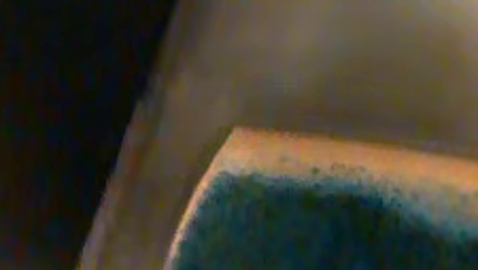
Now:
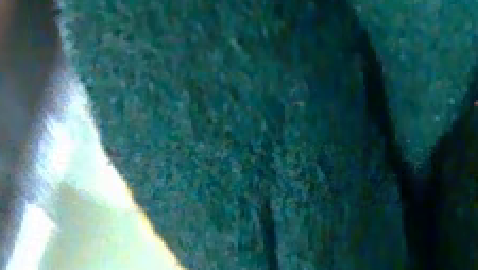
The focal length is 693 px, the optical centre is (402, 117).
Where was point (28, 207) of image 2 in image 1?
out of view
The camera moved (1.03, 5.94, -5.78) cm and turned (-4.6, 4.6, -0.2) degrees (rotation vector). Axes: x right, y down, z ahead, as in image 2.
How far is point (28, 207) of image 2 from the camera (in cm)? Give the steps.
In image 1: out of view, so can't triangulate
Depth by eye ≈ 17.0 cm
